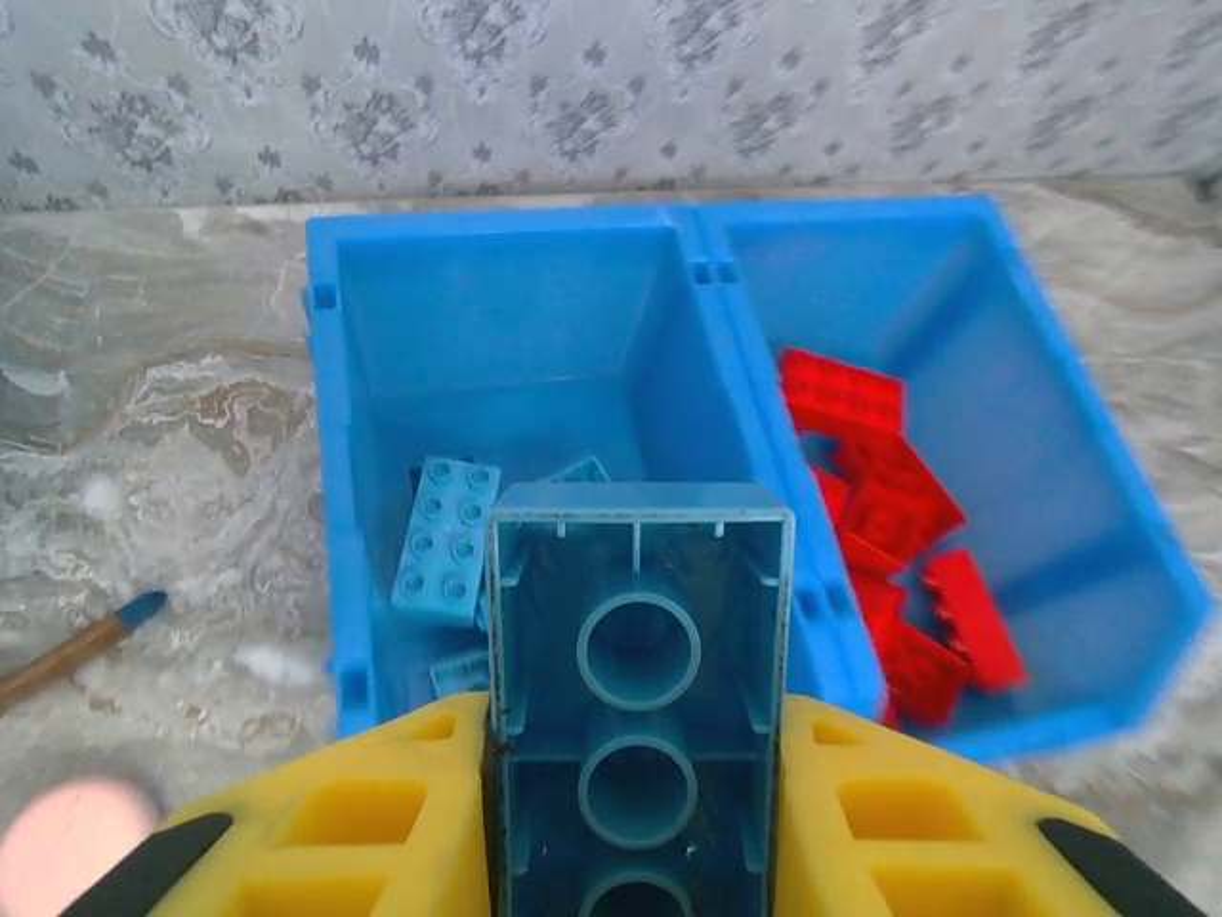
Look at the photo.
If this photo were flipped left-to-right, on which side would the pink disc appear, right or left?
Right
If the blue lego at column 443, row 545 had been mistakenly moved to exactly where the red lego at column 965, row 606 is, which way would it need to go back in the image, right or left?
Left
If this photo were mirrored left-to-right, would the red lego at column 965, row 606 appear on the left or right of the pink disc?
Left
